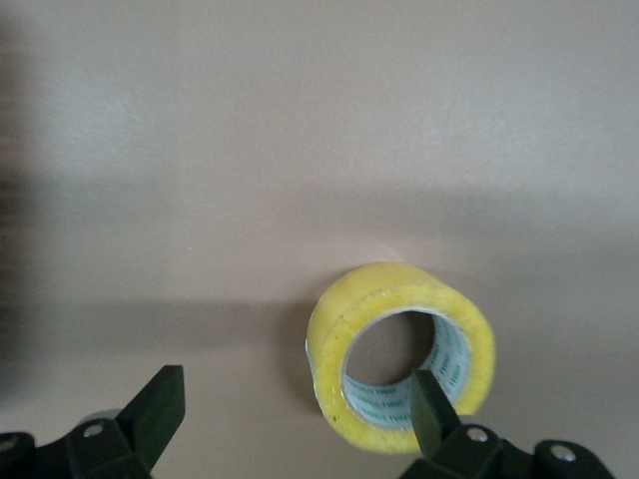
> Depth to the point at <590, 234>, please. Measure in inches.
10.8 inches.
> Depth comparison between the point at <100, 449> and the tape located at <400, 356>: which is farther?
The tape located at <400, 356>.
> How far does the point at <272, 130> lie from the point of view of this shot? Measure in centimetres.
23.4 centimetres.
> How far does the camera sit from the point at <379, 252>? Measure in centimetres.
25.7 centimetres.
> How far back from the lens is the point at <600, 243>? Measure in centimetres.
27.7 centimetres.
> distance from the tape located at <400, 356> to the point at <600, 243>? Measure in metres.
0.166 metres.
